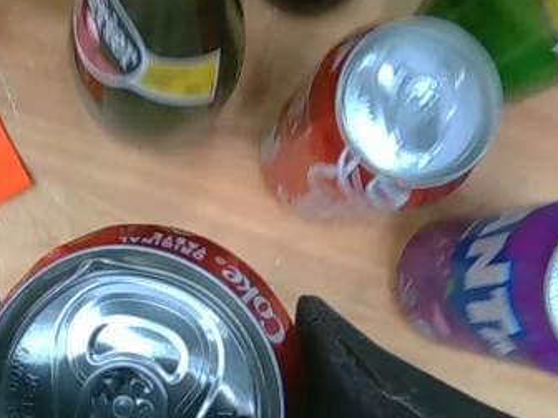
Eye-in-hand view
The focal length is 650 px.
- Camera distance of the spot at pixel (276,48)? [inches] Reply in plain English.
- 13.0 in, roughly.
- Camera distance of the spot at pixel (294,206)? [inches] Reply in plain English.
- 11.7 in, roughly.
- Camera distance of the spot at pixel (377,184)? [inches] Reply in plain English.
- 8.8 in, roughly.
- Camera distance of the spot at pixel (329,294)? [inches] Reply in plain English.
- 12.8 in, roughly.
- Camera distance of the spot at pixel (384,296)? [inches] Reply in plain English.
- 13.1 in, roughly.
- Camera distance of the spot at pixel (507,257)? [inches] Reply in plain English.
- 9.5 in, roughly.
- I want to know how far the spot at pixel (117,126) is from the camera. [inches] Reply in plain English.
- I'd estimate 9.8 in.
